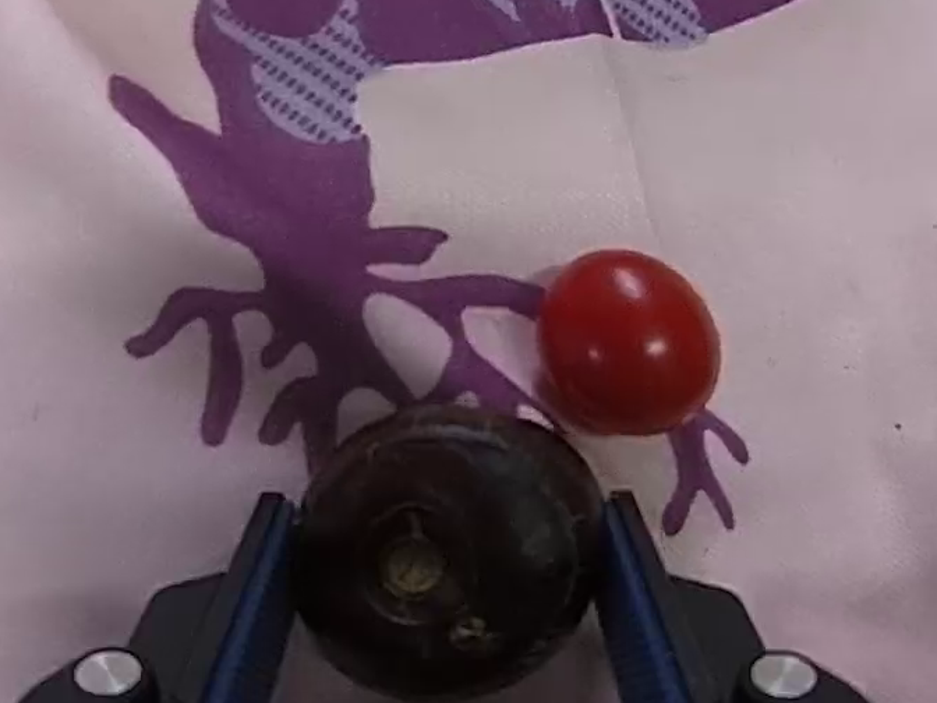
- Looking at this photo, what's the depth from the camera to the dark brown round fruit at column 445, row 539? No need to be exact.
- Depth: 11 cm.
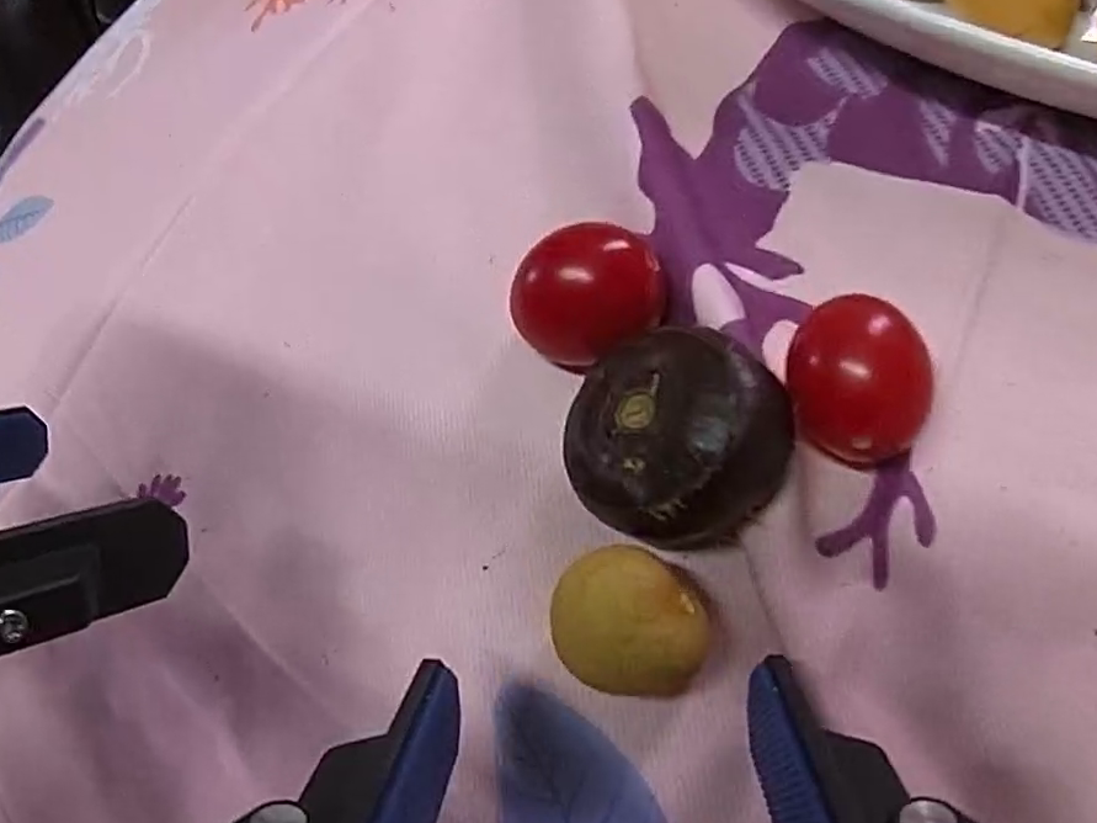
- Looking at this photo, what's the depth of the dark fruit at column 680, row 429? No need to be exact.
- Depth: 13 cm.
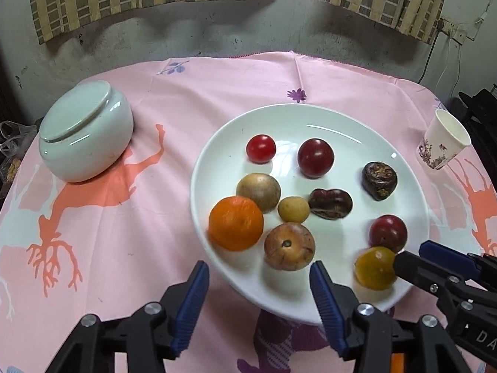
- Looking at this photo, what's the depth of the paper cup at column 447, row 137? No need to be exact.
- Depth: 22 cm.
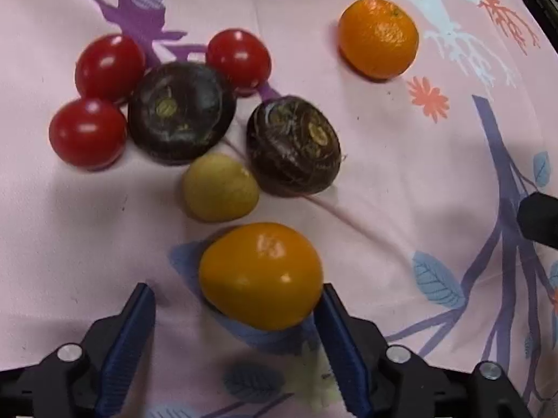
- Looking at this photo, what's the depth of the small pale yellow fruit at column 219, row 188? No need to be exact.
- Depth: 12 cm.
